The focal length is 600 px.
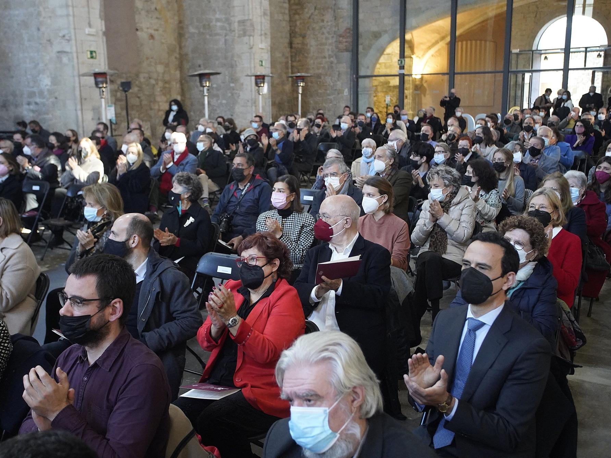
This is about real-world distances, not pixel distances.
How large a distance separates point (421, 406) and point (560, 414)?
1.64 feet

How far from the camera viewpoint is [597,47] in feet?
57.3

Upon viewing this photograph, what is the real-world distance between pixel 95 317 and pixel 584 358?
3.58 meters

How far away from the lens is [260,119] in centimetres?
1392

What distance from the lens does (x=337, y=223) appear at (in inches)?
136

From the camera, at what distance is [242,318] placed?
109 inches

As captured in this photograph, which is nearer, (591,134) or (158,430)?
(158,430)

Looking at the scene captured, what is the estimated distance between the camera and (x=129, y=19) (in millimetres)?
15060

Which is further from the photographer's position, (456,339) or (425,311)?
(425,311)

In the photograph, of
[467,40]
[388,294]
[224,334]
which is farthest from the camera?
[467,40]

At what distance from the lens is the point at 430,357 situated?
2.41 m

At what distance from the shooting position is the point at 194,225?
4768 mm

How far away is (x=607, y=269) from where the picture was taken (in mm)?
4848

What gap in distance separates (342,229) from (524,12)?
57.0 feet

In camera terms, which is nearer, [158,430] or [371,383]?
[371,383]

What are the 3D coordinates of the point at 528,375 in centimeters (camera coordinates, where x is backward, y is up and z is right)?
(-208, -51, 77)

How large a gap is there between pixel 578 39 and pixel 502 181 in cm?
1407

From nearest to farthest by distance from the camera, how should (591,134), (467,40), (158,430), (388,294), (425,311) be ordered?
(158,430) → (388,294) → (425,311) → (591,134) → (467,40)

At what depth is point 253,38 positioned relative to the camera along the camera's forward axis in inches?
648

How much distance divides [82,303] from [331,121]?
1875 centimetres

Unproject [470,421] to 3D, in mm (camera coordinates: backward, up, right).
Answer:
(-1991, -637, 545)

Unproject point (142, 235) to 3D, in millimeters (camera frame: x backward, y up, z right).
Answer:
(-3328, -37, -910)

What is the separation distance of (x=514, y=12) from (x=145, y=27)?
10913 millimetres
